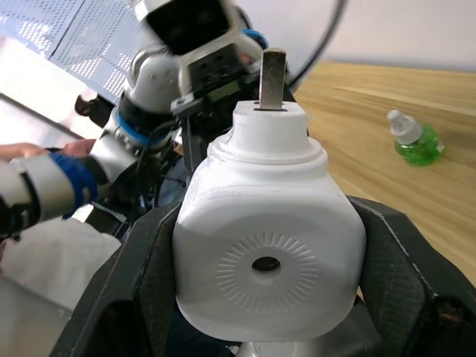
Input: which one is shorter in length in real life, the small white cap at (405, 129) or the green bottle? Format: JSON
Output: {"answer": "small white cap"}
Input: If we moved the small white cap at (405, 129) instead of the camera, which way sideways would it need to go to be horizontally centred in the photo? Format: JSON
Output: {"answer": "left"}
Input: Going from the small white cap at (405, 129) to the green bottle at (419, 144), what are the camera-frame left/right, up/down and forward/back distances? In mm, please. Positive means left and down and forward. Format: JSON
Output: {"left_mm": -21, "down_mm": 16, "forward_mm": 9}
